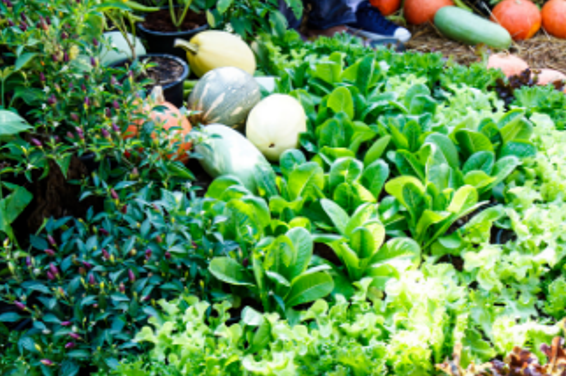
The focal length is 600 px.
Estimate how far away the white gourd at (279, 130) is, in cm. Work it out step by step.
Opposite edges: (299, 101), (255, 146)
Physical size: about 27.5 cm
Size in pixels = sqrt((299 - 255)^2 + (146 - 101)^2) = 63 px
Depth = focal length * physical size / size in pixels = 600 * 27.5 / 63 = 261.9 cm
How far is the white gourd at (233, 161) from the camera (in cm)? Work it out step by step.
Opposite edges: (193, 143), (273, 174)
Physical size: about 35.0 cm
Size in pixels = sqrt((273 - 193)^2 + (174 - 143)^2) = 86 px
Depth = focal length * physical size / size in pixels = 600 * 35.0 / 86 = 244.2 cm
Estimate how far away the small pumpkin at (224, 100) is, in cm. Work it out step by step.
Opposite edges: (188, 96), (261, 96)
Physical size: about 32.8 cm
Size in pixels = 261 - 188 = 73 px
Depth = focal length * physical size / size in pixels = 600 * 32.8 / 73 = 269.6 cm
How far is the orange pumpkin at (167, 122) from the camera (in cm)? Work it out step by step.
Opposite edges: (127, 128), (188, 157)
Physical size: about 25.1 cm
Size in pixels = sqrt((188 - 127)^2 + (157 - 128)^2) = 68 px
Depth = focal length * physical size / size in pixels = 600 * 25.1 / 68 = 221.5 cm
